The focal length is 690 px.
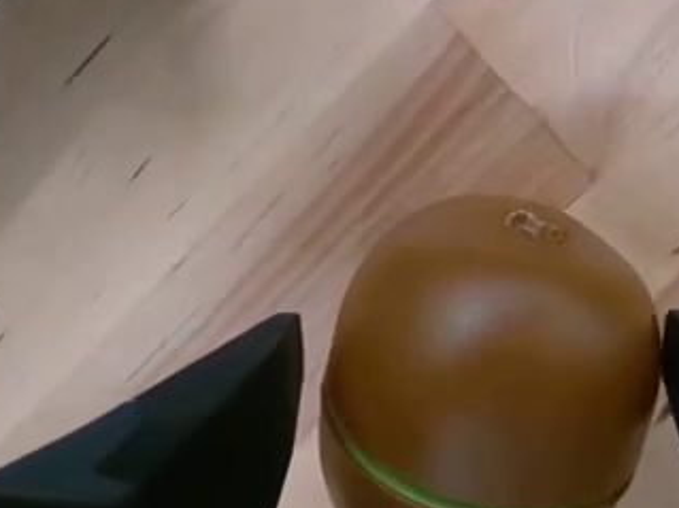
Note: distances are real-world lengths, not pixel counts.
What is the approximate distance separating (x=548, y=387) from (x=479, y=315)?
0.044 feet

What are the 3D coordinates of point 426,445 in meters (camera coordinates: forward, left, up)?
(0.093, -0.012, -0.026)

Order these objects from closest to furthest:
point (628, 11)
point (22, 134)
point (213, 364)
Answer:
point (213, 364)
point (628, 11)
point (22, 134)

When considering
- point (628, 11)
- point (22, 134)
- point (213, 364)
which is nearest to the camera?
point (213, 364)

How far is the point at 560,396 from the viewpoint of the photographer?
9.0 cm

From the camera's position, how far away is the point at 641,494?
144 millimetres

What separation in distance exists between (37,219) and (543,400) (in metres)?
0.10

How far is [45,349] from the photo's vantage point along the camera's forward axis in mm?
149

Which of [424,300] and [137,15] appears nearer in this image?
[424,300]

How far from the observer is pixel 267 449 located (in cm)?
9.2

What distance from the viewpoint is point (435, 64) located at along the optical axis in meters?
0.12

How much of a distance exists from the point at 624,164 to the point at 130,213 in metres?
0.09

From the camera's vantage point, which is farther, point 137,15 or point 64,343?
point 64,343

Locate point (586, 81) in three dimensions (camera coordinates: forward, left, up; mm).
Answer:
(117, -44, 30)

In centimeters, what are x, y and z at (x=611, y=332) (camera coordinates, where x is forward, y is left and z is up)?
(9.2, -3.8, -1.1)

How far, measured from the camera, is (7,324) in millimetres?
148

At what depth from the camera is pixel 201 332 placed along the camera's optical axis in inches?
5.66

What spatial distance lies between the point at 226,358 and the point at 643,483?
101 millimetres

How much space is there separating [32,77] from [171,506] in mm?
92

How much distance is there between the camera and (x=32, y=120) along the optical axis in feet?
0.43

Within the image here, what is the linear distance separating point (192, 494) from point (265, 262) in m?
0.07

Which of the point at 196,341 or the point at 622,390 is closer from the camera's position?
the point at 622,390

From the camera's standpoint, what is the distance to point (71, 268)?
0.466ft
